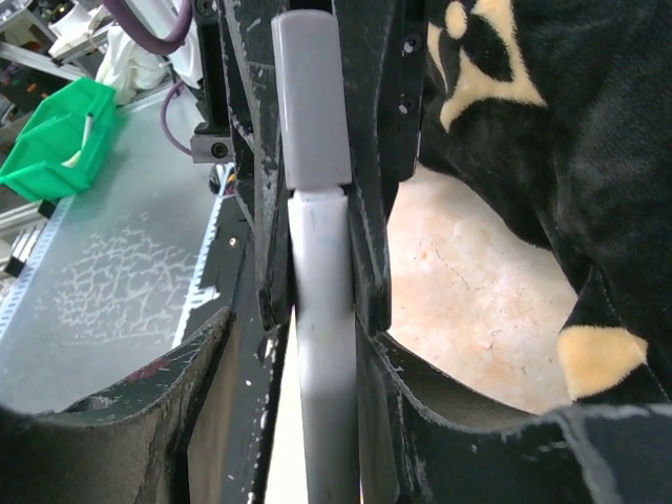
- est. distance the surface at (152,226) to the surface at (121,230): 7 cm
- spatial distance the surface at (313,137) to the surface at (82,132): 85 cm
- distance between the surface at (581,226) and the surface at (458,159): 13 cm
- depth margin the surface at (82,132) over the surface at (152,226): 18 cm
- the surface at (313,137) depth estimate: 9 cm
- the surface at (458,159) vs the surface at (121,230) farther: the surface at (121,230)
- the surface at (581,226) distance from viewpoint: 26 cm
